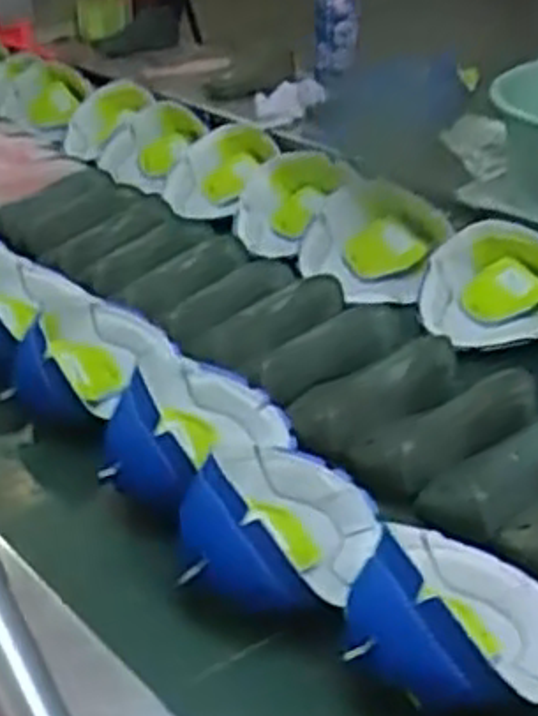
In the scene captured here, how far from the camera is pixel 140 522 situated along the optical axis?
0.803m

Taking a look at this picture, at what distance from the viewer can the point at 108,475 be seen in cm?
80.5

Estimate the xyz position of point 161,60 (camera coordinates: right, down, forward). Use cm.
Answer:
(-21.8, -57.4, 214.8)

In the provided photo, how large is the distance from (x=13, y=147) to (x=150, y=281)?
51.6 centimetres

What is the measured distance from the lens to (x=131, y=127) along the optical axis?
60.51 inches

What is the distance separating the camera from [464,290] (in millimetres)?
1129

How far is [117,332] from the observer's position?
103.4 centimetres

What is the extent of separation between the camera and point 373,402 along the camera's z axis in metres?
0.914

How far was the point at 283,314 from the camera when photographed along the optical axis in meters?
1.061

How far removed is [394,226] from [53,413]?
1.548ft

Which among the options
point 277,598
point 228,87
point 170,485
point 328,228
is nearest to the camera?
point 277,598

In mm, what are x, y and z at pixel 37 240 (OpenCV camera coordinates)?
(-283, -143, 1279)

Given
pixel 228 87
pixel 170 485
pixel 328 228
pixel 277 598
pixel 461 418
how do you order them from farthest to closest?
pixel 228 87 > pixel 328 228 > pixel 461 418 > pixel 170 485 > pixel 277 598

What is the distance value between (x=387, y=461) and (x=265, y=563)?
191mm

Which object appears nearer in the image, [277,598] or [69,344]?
[277,598]

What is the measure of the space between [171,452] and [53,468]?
151 millimetres

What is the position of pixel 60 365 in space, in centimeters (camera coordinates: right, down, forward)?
(-18.6, 0.6, 92.5)

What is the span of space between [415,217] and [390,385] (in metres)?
0.392

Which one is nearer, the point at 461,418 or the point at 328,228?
the point at 461,418

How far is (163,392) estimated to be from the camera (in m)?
0.899

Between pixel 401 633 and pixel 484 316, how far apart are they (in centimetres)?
55.0

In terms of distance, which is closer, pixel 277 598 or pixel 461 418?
pixel 277 598

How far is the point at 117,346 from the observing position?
103.3cm
